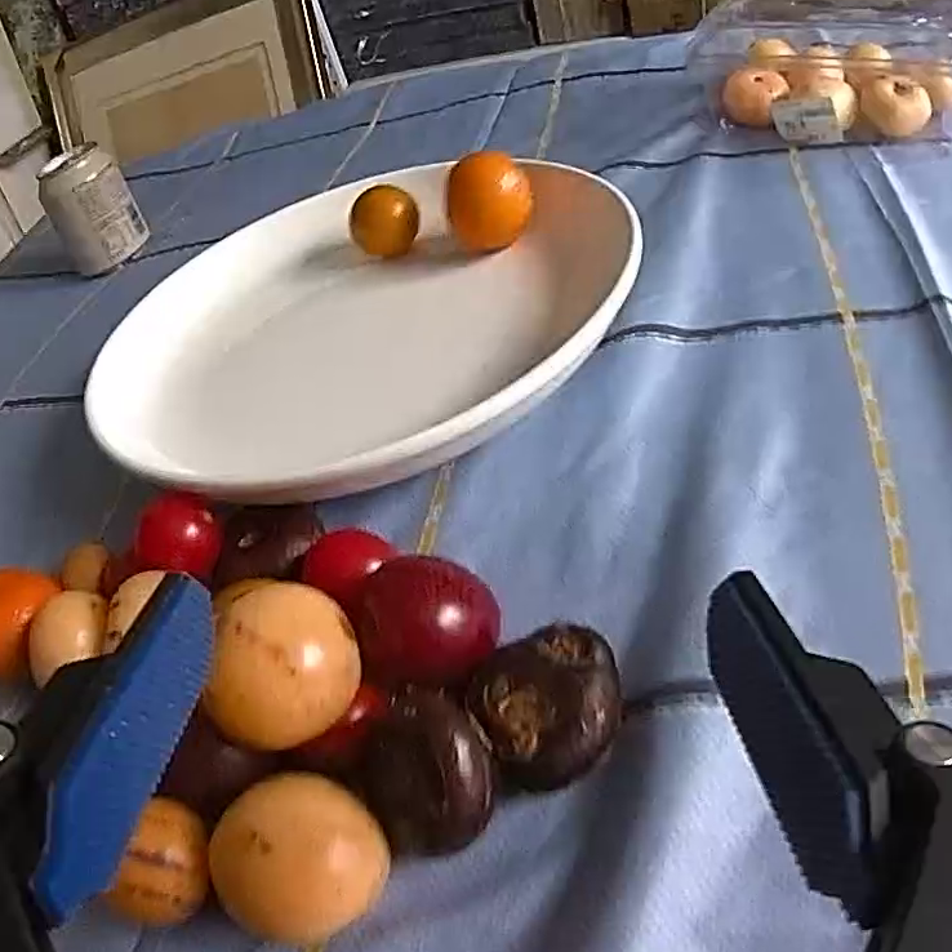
Tell me if the orange-yellow fruit at x=486, y=186 is wider than 3.7 in.
no
Which one is farther, camera-wise: the dark purple fruit at x=430, y=786 or the white plate at x=293, y=366?
the white plate
distance from the dark purple fruit at x=430, y=786 to the brown wrinkled fruit at x=545, y=699?
about 1.5 in
Guess how far the brown wrinkled fruit at x=545, y=699 is from the lens.
about 7.5 in
